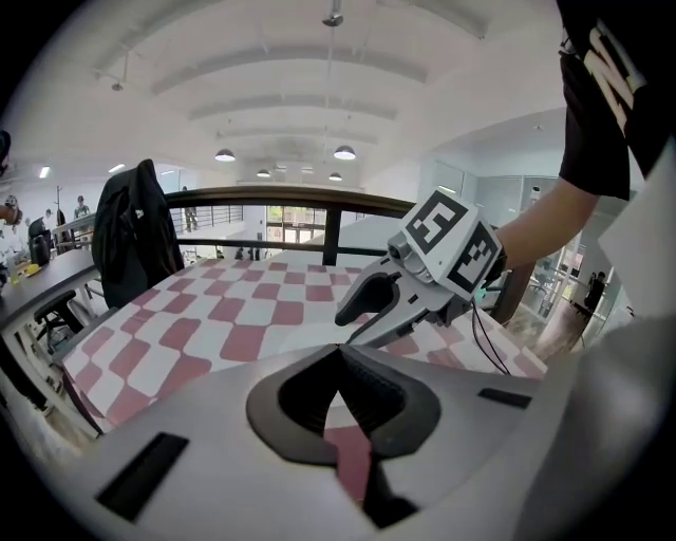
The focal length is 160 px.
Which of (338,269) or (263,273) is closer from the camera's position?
(263,273)

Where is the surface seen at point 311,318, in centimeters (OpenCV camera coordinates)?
(-5.4, 10.2, 31.6)

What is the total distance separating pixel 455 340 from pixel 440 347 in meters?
0.052

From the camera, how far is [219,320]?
0.855 feet

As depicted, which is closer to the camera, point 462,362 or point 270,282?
point 462,362

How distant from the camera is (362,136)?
3.727 meters

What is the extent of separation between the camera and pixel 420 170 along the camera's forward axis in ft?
8.792

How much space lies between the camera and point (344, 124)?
3.292 meters

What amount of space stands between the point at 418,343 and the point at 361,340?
195 millimetres

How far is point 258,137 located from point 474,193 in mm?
6210

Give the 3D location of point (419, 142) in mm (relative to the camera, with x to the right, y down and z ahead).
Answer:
(1588, -2450, 2373)

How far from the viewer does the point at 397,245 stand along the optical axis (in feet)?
0.501

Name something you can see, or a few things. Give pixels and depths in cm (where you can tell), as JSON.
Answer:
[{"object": "black jacket", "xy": [132, 238]}, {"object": "dark railing", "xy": [265, 196], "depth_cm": 54.2}]

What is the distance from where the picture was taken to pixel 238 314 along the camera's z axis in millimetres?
289

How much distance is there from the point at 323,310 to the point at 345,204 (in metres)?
0.421

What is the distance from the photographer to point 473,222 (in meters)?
0.096

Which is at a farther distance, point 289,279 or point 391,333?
point 289,279

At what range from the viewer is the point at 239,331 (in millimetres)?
249
